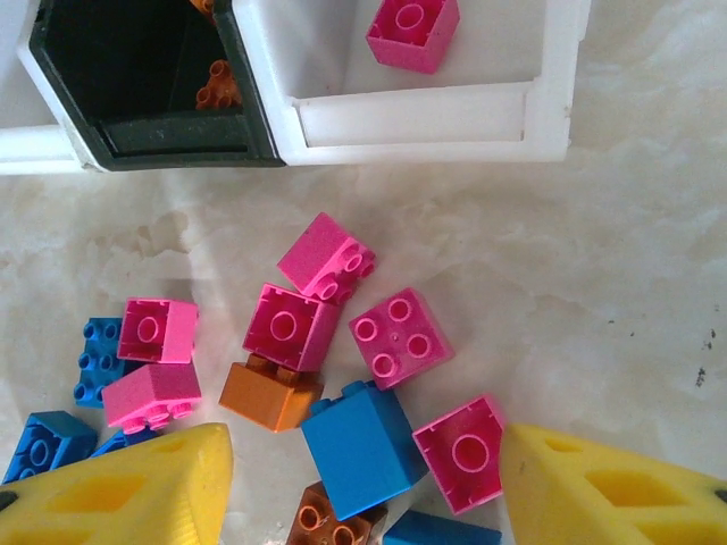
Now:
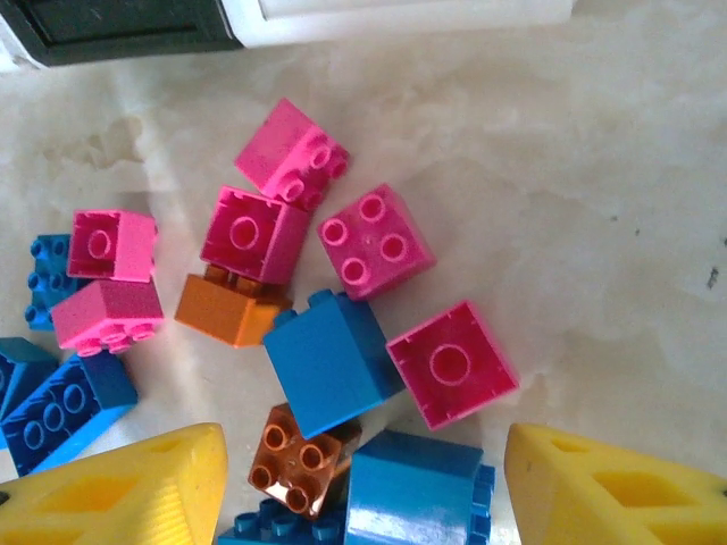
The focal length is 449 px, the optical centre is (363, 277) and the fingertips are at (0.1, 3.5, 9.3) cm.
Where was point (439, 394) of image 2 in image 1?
[460, 480]
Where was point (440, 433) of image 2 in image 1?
[462, 516]
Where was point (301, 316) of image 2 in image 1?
[336, 405]
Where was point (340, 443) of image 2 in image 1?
[369, 524]
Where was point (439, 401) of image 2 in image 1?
[461, 487]
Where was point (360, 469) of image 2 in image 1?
out of view
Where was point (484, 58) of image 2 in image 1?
[493, 179]
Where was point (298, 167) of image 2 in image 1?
[333, 271]
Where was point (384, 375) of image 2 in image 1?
[410, 459]
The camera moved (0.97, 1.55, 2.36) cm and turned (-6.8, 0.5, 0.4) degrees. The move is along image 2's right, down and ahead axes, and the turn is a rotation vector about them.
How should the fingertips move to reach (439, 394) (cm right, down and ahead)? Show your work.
Match in image 1: (460, 480)
Lens distortion: small
Corrected for the turn = (460, 480) rotated by (6.8, -0.5, -0.4) degrees = (453, 418)
Disparity in y = 418 − 394 = 24 px
Pixels from centre = 418 − 277 = 141 px
Depth = (focal length × move down − pixels from centre × move ahead) ÷ disparity = (449 × 1.55 − 141 × 2.36) ÷ 24 = (695.95 − 332.76) ÷ 24 = 363.19 ÷ 24 = 15.1 cm
Right of the camera = (x − centre x) × depth ÷ focal length = (439 − 363) × 15.1 ÷ 449 = 2.6 cm
Down from the camera = (y − centre y) × depth ÷ focal length = (394 − 277) × 15.1 ÷ 449 = 3.9 cm
Offset = (right, down, depth) − fingertips = (2.6, 3.9, 15.1) − (0.1, 3.5, 9.3) = (2.5, 0.4, 5.8) cm
If I closed now, would that point be between the fingertips? no
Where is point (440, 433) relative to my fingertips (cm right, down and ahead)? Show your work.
Match in image 1: (462, 516)
Lens distortion: small, but the shift is too small to rely on once the turn is undone
Depth by eye ≈ 16.4 cm
Right of the camera = (x − centre x) × depth ÷ focal length = (440 − 363) × 16.4 ÷ 449 = 2.8 cm
Down from the camera = (y − centre y) × depth ÷ focal length = (433 − 277) × 16.4 ÷ 449 = 5.7 cm
Offset = (right, down, depth) − fingertips = (2.8, 5.7, 16.4) − (0.1, 3.5, 9.3) = (2.7, 2.2, 7.1) cm
If I closed now, would that point be between the fingertips? no
